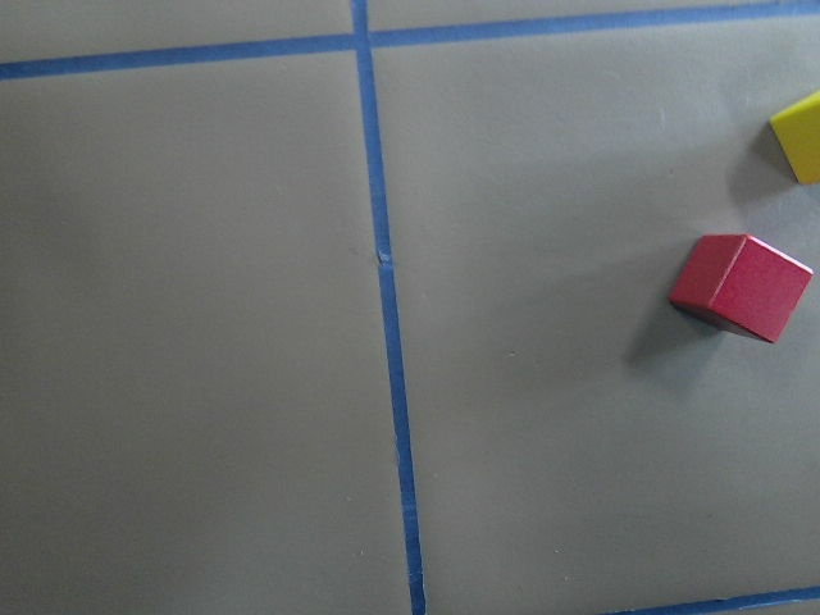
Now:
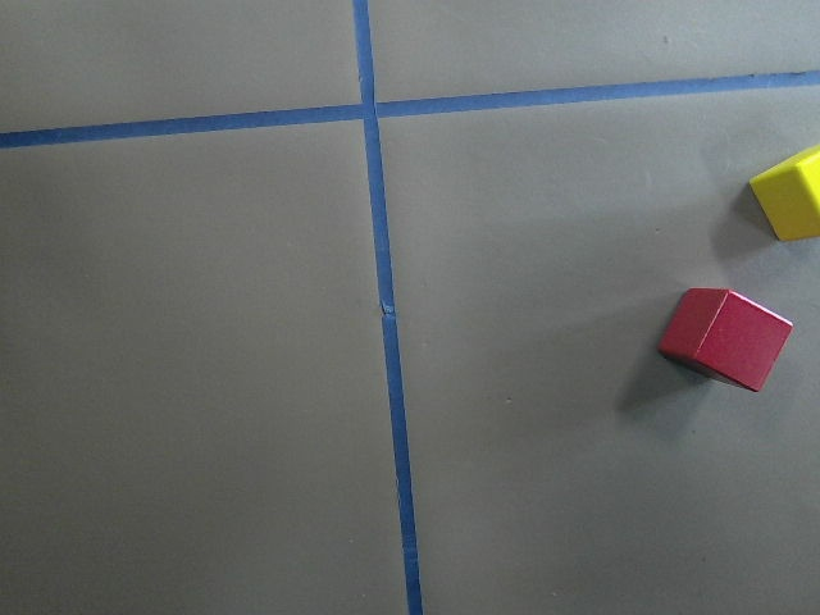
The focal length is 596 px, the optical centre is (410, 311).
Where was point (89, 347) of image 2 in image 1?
[65, 300]
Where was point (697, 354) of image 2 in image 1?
[711, 304]
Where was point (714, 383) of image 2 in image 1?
[726, 335]
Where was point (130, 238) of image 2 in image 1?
[105, 183]
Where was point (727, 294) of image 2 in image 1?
[745, 239]
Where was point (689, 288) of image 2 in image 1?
[704, 235]
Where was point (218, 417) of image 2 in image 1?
[206, 372]
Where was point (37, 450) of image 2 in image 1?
[16, 409]
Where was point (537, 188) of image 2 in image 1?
[544, 127]
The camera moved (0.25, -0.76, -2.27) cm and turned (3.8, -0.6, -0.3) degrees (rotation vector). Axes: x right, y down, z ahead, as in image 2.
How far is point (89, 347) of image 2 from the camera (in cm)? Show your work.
In image 1: (65, 300)
Lens distortion: small
Corrected for the turn = (65, 300) rotated by (-3.8, 0.6, 0.3) degrees = (73, 338)
Parallax in x = 73 - 89 = -16 px
Pixels from centre = 73 - 410 = -337 px
Depth = (focal length · move right - pixels from centre · move ahead) / parallax = (596 · 0.25 - (-337) · (-2.27)) / (-16) = (149 - 764.99) / (-16) = -615.99 / (-16) = 38.5 cm
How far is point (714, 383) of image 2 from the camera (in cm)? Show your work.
In image 1: (726, 335)
Lens distortion: small
Corrected for the turn = (726, 335) rotated by (-3.8, 0.6, 0.3) degrees = (735, 377)
Parallax in x = 735 - 714 = 21 px
Pixels from centre = 735 - 410 = 325 px
Depth = (focal length · move right - pixels from centre · move ahead) / parallax = (596 · 0.25 - 325 · (-2.27)) / 21 = (149 - (-737.75)) / 21 = 886.75 / 21 = 42.2 cm
